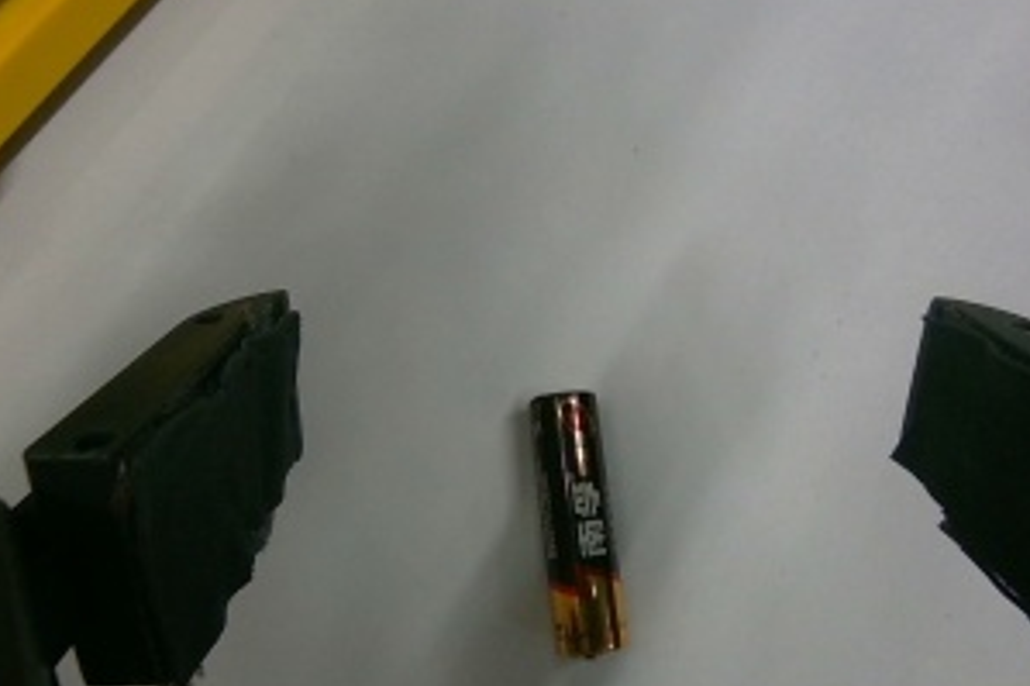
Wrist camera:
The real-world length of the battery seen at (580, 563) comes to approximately 5 cm.
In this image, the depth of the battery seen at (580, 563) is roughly 14 cm.
